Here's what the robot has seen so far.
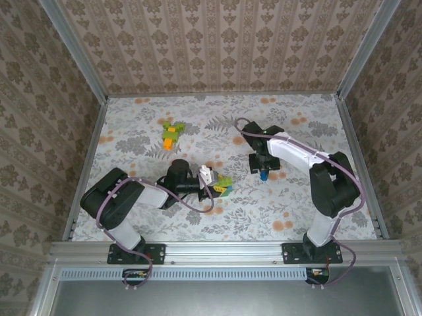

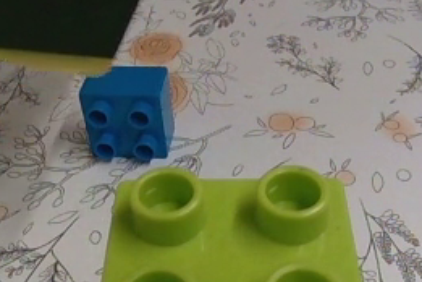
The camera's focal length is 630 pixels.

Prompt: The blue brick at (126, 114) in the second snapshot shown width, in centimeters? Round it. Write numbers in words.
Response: Three centimetres

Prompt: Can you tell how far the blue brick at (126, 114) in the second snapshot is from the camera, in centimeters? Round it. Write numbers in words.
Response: Twenty-four centimetres

